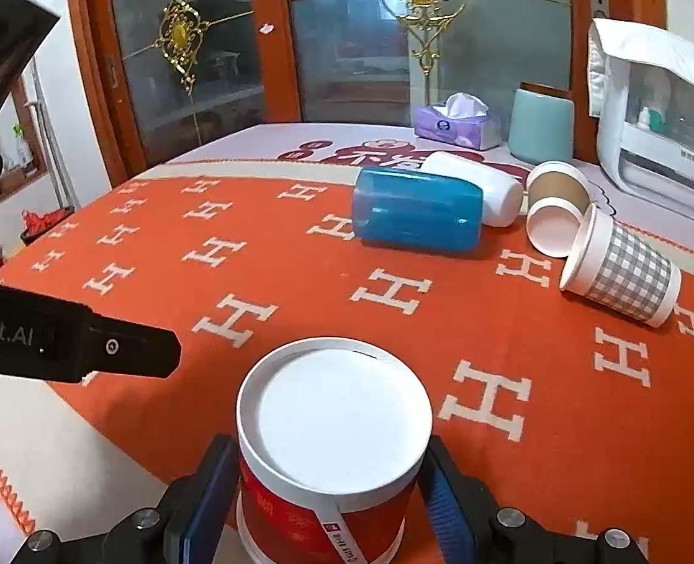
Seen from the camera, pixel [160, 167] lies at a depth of 70.0 cm.
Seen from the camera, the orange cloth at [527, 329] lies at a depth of 24.2 cm.
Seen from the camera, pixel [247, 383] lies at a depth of 10.5 cm.
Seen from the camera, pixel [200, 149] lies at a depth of 78.6 cm.
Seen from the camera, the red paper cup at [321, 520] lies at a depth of 8.5 cm.
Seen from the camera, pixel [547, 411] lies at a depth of 18.5 cm.
